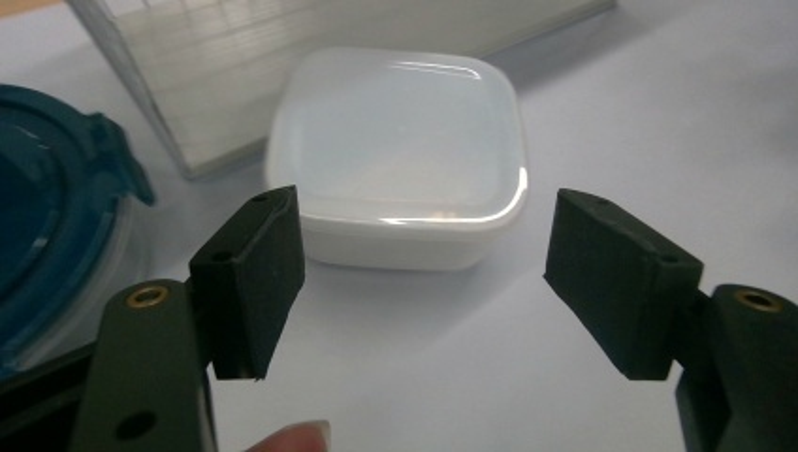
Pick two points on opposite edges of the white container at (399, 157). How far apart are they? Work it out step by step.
Physical size ≈ 12.2 cm
Edge pixels: (268, 151), (525, 169)
Size in pixels = √((525 - 268)² + (169 - 151)²) = 258 px
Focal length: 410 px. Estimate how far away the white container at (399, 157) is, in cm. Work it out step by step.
Distance = focal length · physical size / size in pixels = 410 · 12.2 / 258 = 19.4 cm
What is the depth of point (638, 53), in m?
0.341
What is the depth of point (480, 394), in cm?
20.6
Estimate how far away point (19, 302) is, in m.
0.153
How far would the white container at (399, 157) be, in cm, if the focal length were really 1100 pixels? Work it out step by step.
Distance = focal length · physical size / size in pixels = 1100 · 12.2 / 258 = 52.0 cm
